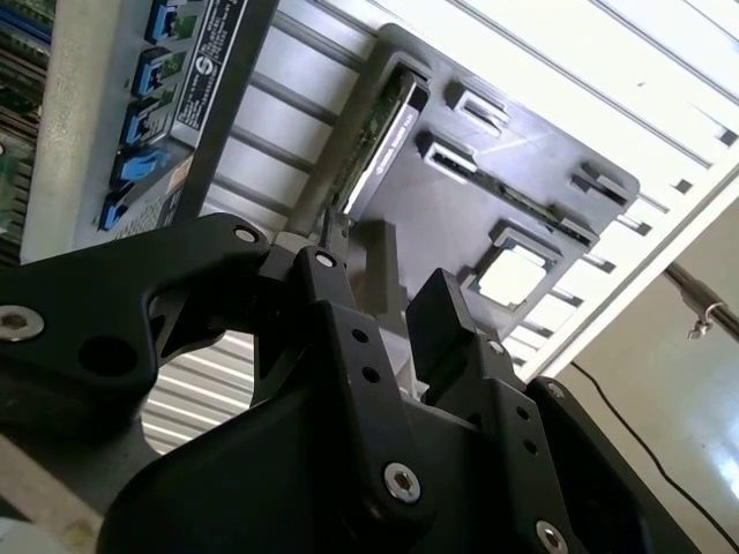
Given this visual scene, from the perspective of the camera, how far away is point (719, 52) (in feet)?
0.959

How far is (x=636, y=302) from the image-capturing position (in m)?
1.507

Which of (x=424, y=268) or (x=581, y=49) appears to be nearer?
(x=581, y=49)

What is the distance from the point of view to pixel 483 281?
358 millimetres

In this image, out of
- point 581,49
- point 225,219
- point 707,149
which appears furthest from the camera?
point 707,149

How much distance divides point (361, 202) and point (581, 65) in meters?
0.174

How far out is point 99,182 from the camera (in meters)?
0.173

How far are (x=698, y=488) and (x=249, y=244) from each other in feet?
8.723

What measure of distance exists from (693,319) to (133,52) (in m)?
1.858

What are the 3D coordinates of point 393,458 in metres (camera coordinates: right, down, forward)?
(0.004, 0.026, 0.064)

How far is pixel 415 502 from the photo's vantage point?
0.198 ft

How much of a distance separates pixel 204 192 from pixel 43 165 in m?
0.168

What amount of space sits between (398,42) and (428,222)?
0.126m

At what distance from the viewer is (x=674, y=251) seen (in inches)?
14.51

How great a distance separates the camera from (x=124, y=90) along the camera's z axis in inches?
6.19

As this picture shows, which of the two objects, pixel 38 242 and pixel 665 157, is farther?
pixel 665 157

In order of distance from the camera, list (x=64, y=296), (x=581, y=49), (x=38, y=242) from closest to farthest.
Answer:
(x=64, y=296)
(x=38, y=242)
(x=581, y=49)

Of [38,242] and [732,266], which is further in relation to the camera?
[732,266]

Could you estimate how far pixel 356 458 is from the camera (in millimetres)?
62

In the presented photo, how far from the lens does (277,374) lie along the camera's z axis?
0.099m

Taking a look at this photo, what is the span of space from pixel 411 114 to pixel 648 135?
0.192 metres

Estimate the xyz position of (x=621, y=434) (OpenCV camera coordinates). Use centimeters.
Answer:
(104.0, 65.0, 185.7)

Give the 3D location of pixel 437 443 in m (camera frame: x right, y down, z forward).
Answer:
(0.012, 0.030, 0.081)
